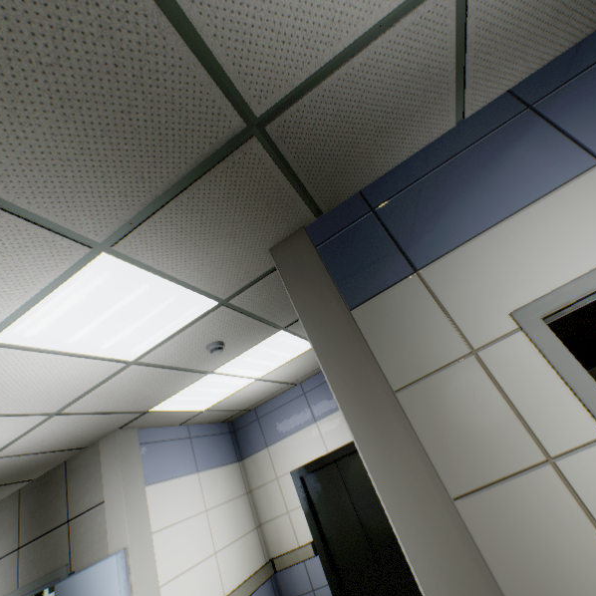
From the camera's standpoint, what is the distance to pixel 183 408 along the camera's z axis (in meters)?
4.27

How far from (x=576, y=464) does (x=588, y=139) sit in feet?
5.04

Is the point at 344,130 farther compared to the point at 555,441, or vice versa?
the point at 344,130

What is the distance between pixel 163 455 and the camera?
14.3ft

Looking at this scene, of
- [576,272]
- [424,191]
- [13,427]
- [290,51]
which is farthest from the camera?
[13,427]

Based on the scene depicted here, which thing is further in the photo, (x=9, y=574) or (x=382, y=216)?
(x=9, y=574)

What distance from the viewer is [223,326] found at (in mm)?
2853

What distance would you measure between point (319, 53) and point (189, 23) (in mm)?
502

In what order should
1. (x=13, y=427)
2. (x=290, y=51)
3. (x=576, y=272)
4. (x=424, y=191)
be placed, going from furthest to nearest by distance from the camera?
(x=13, y=427)
(x=424, y=191)
(x=576, y=272)
(x=290, y=51)

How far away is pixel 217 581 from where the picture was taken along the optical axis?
4042mm

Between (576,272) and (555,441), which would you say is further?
(576,272)

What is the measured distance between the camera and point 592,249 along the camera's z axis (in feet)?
4.66

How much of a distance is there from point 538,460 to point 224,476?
191 inches

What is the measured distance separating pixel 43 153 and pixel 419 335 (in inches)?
70.8

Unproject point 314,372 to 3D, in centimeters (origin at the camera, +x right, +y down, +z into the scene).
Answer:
(28, 124, 533)

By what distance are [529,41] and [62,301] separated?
2.90 metres

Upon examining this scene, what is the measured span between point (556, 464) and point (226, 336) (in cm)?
248

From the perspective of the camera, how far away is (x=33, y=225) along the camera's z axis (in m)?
1.44

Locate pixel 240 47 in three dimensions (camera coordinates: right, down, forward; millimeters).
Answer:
(-209, -921, 1167)

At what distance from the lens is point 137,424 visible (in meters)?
4.08

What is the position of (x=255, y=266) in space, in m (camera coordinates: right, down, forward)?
(-0.30, -0.23, 2.30)

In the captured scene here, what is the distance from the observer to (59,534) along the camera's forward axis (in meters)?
3.89

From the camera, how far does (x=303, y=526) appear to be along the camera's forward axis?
192 inches
